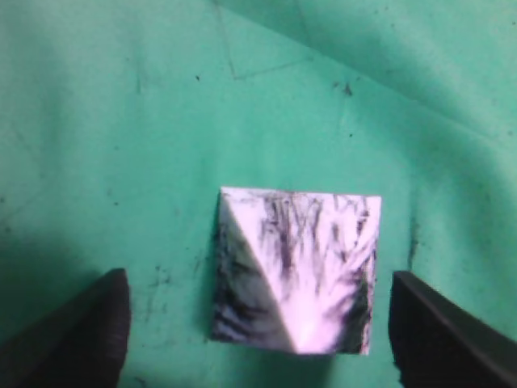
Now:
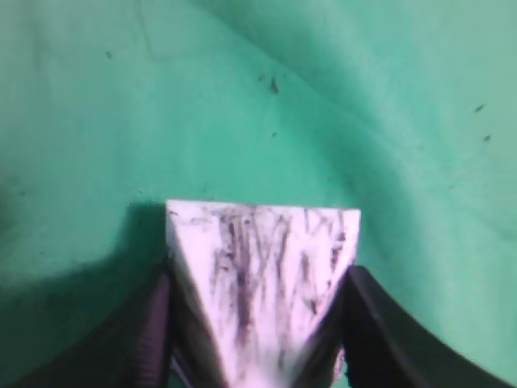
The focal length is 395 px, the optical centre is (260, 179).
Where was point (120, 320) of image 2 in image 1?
on the gripper
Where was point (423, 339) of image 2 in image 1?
on the gripper
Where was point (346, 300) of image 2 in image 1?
on the gripper
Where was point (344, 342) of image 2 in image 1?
on the gripper
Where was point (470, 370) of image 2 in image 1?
on the gripper
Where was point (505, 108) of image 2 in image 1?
out of view
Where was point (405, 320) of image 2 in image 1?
on the gripper
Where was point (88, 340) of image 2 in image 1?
on the gripper
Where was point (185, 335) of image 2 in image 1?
on the gripper
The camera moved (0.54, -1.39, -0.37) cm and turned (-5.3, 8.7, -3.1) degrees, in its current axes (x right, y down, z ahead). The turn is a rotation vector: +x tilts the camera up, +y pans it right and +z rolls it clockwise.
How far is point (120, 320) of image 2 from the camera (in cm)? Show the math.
In image 1: it moves with the camera, so can't triangulate
Depth ≈ 8.5 cm
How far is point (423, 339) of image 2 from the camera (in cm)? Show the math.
In image 1: it moves with the camera, so can't triangulate
Depth ≈ 7.9 cm
